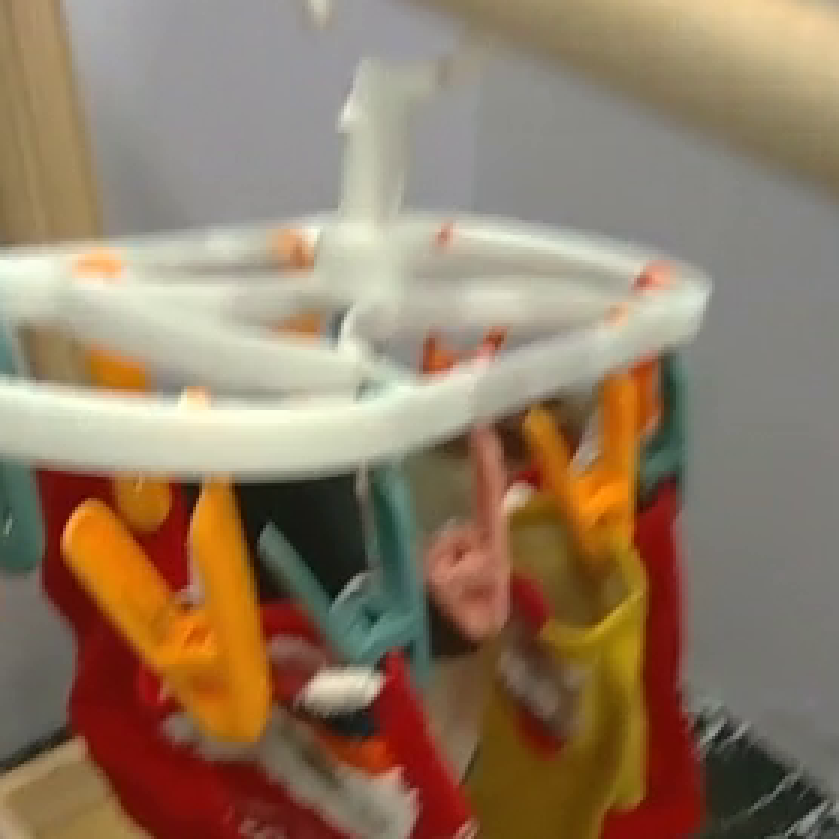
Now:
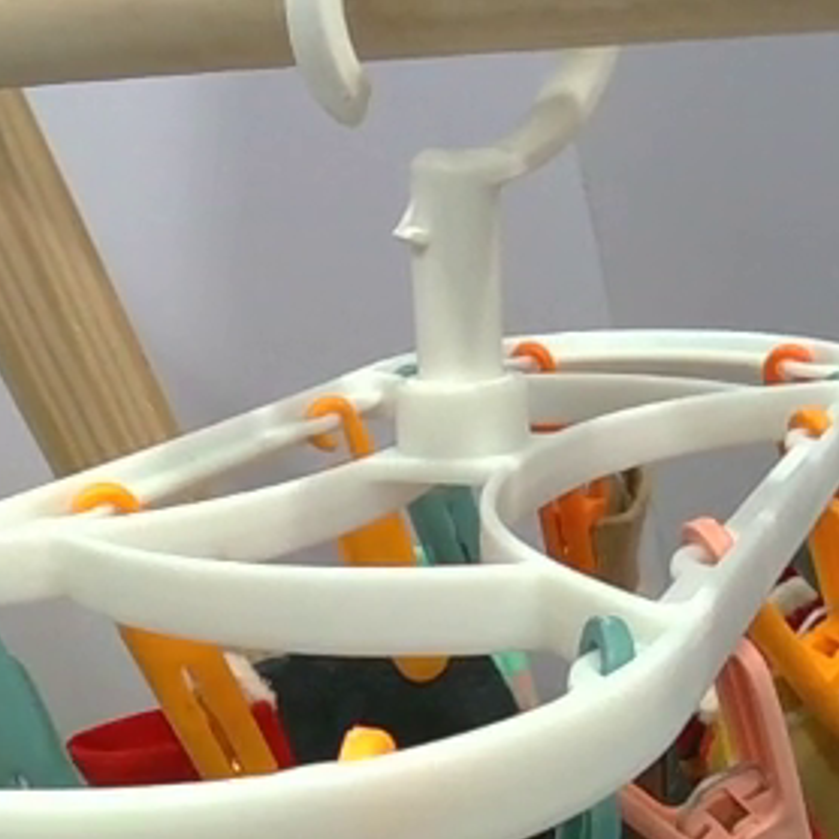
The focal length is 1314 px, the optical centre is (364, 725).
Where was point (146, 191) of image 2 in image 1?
out of view
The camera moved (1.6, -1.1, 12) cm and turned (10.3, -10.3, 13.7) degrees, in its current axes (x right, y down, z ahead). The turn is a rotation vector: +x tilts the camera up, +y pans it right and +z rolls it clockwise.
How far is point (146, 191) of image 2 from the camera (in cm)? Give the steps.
Same point in image 1: out of view, so can't triangulate
Estimated depth ≈ 56.9 cm
